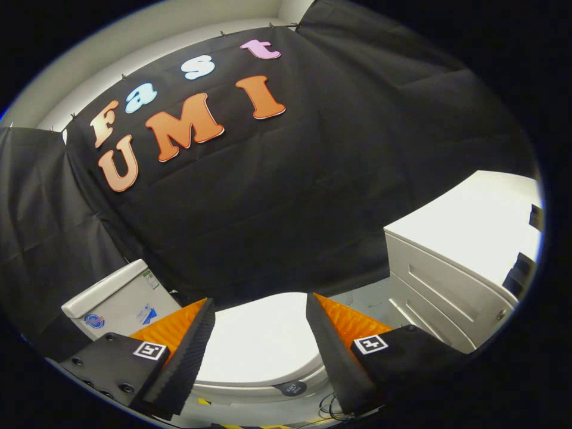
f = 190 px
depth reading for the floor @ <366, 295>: 1.08 m
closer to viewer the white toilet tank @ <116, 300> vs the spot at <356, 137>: The white toilet tank @ <116, 300>
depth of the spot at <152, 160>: 0.86 m
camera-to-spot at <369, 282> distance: 1.20 m
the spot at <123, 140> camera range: 0.78 m
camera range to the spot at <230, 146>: 0.91 m
